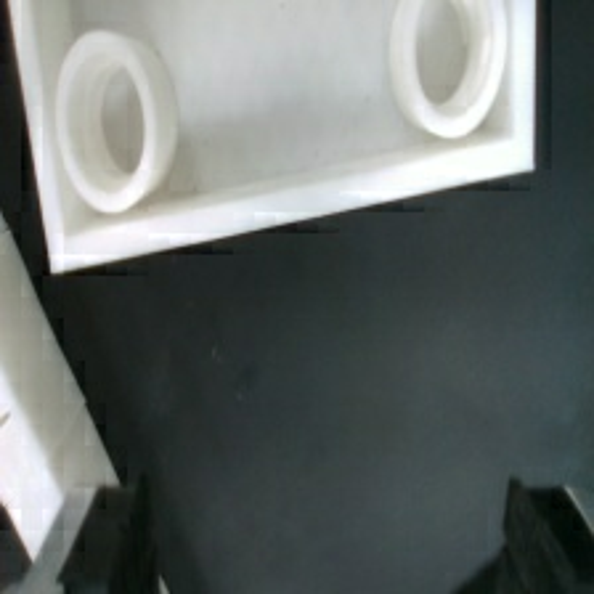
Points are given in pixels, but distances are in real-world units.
distance from the spot at (x=213, y=102) to the spot at (x=295, y=232) = 4.2 centimetres.
measured depth of the spot at (x=295, y=232) = 16.9 centimetres.
distance from camera to the spot at (x=468, y=367) = 17.7 centimetres.
the spot at (x=213, y=102) distance from lens = 16.1 centimetres.
